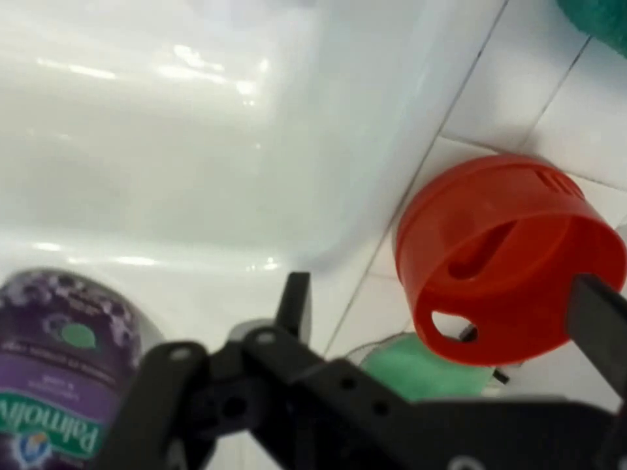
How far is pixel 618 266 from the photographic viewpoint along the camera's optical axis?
25.6 centimetres

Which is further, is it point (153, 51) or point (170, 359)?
point (153, 51)

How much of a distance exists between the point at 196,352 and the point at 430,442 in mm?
58

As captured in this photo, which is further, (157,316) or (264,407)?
(157,316)

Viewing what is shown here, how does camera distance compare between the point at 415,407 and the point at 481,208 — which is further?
the point at 481,208

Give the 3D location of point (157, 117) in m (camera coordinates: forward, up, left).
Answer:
(0.415, 0.099, 0.130)

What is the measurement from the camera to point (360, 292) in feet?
1.168

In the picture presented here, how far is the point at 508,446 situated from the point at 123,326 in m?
0.276

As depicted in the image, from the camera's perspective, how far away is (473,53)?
242 millimetres

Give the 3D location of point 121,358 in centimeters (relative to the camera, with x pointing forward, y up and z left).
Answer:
(29.6, -7.4, 11.4)

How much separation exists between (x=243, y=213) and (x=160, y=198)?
2.24 inches

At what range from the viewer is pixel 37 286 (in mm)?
288

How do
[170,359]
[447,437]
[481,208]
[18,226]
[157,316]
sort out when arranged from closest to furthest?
1. [447,437]
2. [170,359]
3. [481,208]
4. [18,226]
5. [157,316]

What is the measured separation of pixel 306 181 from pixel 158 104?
16.3 cm

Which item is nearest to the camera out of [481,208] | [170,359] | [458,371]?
[170,359]

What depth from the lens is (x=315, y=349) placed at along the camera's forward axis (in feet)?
1.279

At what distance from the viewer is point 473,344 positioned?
318mm

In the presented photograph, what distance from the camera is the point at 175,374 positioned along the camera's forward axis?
0.336 feet

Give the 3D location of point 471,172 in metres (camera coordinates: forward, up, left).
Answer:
(0.263, 0.035, -0.089)

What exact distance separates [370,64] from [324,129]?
0.069 meters

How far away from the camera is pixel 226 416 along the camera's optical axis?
0.116 metres

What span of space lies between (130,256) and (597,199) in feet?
0.993

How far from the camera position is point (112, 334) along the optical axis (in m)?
0.300
